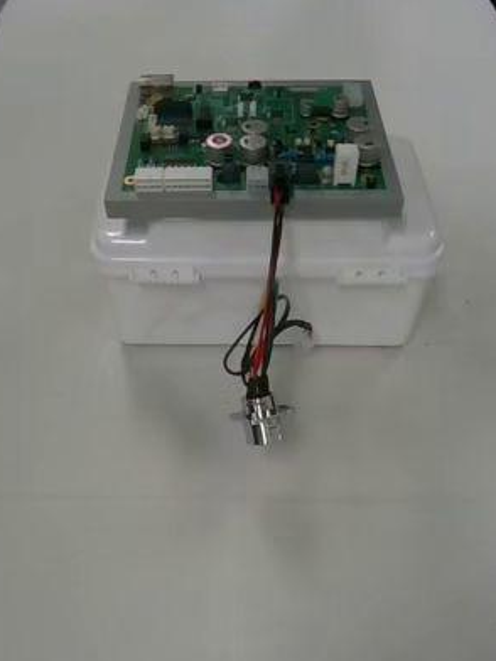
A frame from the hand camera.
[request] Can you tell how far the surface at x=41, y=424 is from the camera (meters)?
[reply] 0.492 m.
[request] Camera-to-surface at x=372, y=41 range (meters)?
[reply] 0.942 m.
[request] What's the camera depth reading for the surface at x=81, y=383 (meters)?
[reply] 0.518 m.
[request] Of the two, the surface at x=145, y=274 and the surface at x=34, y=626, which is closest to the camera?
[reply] The surface at x=34, y=626.
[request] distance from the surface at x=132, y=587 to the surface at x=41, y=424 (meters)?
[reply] 0.150 m.
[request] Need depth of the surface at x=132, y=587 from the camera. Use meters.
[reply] 0.406 m.
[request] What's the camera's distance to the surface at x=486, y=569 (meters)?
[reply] 0.416 m.
